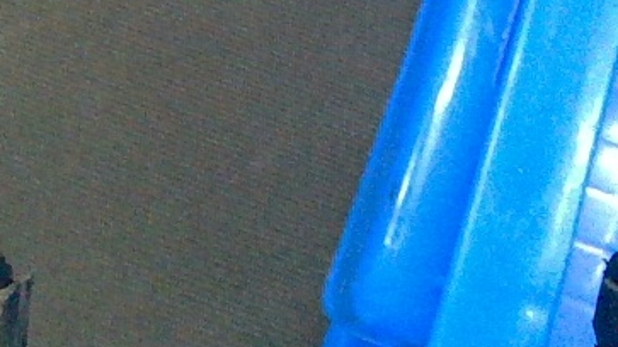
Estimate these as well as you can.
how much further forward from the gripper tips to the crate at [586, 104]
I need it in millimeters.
Approx. 7 mm.
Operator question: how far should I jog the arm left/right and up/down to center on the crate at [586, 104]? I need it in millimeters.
37 mm to the right, 26 mm up.
